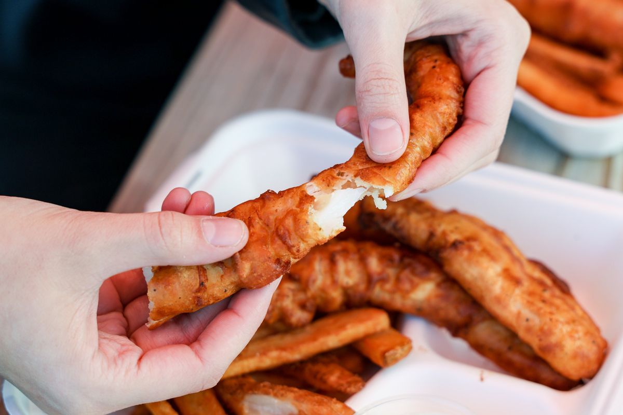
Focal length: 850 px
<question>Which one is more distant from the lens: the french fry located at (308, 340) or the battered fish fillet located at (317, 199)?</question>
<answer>the french fry</answer>
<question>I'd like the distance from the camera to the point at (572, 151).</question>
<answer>~50.8 centimeters</answer>
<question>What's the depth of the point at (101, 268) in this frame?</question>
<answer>~31.2 centimeters</answer>
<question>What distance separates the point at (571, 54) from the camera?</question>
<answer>~50.9 centimeters</answer>
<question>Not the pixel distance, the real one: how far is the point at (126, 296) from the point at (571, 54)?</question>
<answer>~29.8 centimeters</answer>
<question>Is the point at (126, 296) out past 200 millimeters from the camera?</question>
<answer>yes</answer>
